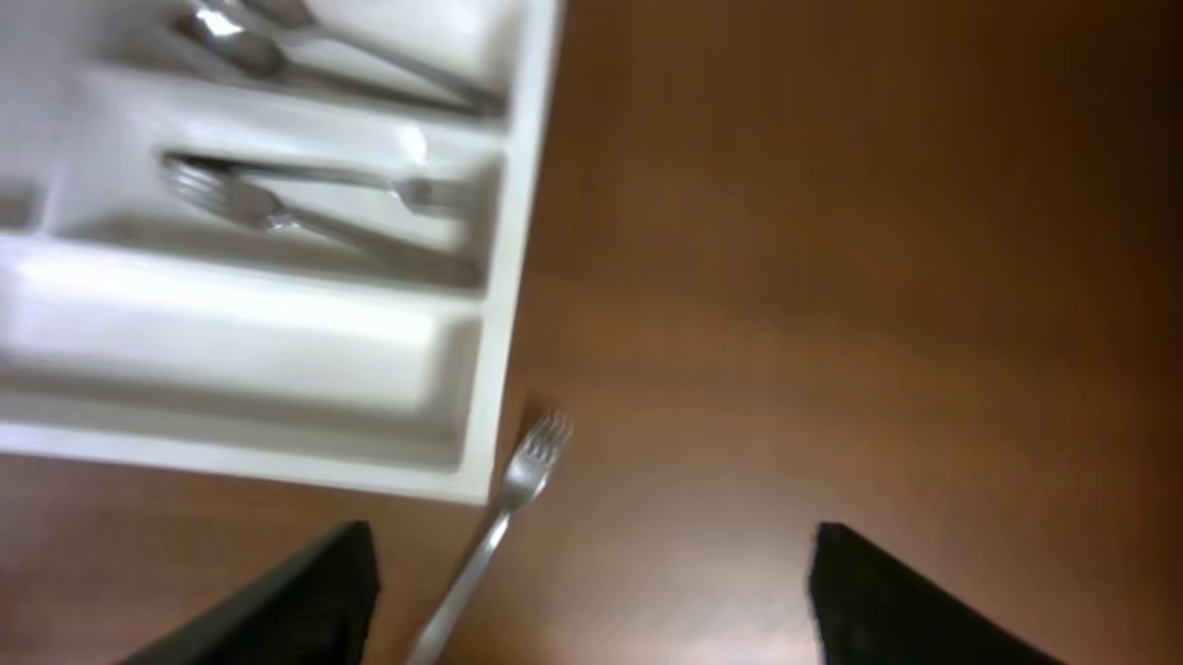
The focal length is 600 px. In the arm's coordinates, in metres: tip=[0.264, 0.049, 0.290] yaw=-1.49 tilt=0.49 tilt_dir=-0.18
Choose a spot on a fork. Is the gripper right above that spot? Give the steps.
Fork: pixel (544, 442)
Going straight down, the gripper lands at: (524, 405)
Error right in the image ≈ 0.013 m
Error up in the image ≈ -0.024 m
Image right, in the arm's axes = (cos(yaw), sin(yaw)) = (cos(-1.49), sin(-1.49)) = (0.081, -0.997)
Image up, in the arm's axes = (-sin(yaw), cos(yaw)) = (0.997, 0.081)
Move = error right × image right + error up × image up = 0.013 × (0.081, -0.997) + (-0.024) × (0.997, 0.081) = (-0.023, -0.015) m
Target = tip + move = (0.264, 0.049) + (-0.023, -0.015) = (0.241, 0.034) m
Distance to move = √((-0.023)² + (-0.015)²) = 0.027 m
Lined up (within 0.02 m)? 0.027 ≥ 0.02, so no
